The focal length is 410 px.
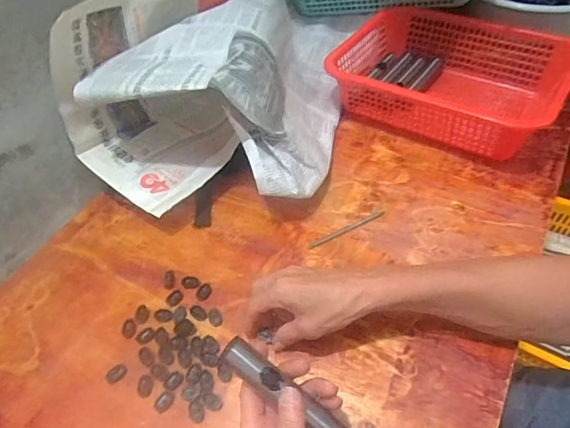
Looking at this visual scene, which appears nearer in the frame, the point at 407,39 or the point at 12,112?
the point at 12,112

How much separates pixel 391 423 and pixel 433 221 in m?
0.26

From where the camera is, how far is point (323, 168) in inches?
23.05

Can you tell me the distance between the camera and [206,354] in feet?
1.48

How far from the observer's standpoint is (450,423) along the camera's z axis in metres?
0.38

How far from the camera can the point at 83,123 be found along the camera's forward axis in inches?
22.59

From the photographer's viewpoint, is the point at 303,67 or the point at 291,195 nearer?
the point at 291,195

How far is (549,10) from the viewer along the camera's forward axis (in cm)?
66.8

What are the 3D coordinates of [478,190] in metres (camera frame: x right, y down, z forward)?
(0.268, -0.032, 0.570)

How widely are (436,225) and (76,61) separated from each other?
0.51 m

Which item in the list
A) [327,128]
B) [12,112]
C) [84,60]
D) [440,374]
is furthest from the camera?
[327,128]

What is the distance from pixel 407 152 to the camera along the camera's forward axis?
636 millimetres

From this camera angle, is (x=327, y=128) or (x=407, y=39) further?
(x=407, y=39)

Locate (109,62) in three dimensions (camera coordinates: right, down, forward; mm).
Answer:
(-231, -199, 558)

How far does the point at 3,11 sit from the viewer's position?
1.476ft

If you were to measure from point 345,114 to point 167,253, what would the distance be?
0.36 m

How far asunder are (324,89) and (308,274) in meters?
0.41

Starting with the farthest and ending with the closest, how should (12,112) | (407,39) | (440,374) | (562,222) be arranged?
(562,222), (407,39), (12,112), (440,374)

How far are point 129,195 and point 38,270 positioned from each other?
153mm

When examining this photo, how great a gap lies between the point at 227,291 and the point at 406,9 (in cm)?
56.7

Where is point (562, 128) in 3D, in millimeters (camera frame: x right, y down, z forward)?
(419, -129, 622)

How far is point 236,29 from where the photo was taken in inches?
23.31

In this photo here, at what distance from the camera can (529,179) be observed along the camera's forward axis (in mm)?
570
